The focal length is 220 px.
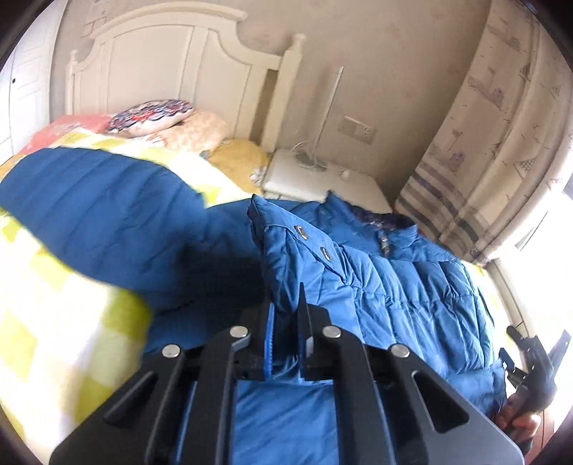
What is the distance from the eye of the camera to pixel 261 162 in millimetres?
838

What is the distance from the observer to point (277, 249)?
13.7 centimetres

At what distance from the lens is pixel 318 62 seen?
72.0cm

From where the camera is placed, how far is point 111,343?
0.14m

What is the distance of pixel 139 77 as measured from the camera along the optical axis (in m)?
0.70

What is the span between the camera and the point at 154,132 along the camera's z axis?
1.989 ft

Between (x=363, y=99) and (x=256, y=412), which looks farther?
(x=363, y=99)

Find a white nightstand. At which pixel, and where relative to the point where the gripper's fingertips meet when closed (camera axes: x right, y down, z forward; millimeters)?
(315, 175), offset (119, -273, 724)

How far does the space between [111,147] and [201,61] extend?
0.77 metres

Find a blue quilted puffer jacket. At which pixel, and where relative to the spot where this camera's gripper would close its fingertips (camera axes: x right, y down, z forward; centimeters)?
(387, 283), offset (10.4, 1.4, 7.5)

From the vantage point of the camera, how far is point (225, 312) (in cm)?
18.0

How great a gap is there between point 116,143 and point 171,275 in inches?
11.48

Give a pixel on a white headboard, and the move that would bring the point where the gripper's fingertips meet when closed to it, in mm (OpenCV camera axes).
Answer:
(172, 68), offset (-528, -814, 571)

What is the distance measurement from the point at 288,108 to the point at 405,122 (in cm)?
56.5

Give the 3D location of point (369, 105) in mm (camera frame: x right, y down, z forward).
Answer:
(380, -593, 826)

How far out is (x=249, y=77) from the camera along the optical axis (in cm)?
76.4

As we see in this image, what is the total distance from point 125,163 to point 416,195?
36.62 inches

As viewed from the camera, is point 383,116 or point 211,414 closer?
point 211,414

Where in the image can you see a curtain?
(494, 136)

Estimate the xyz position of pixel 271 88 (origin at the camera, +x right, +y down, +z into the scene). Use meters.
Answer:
(-0.063, -0.633, 0.797)
